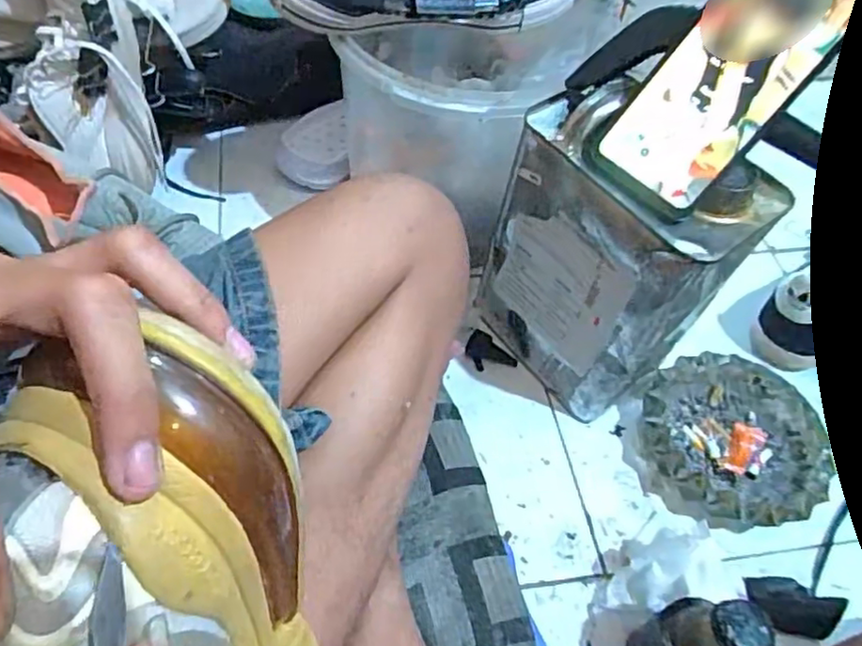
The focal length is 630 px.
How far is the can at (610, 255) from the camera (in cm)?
51.2
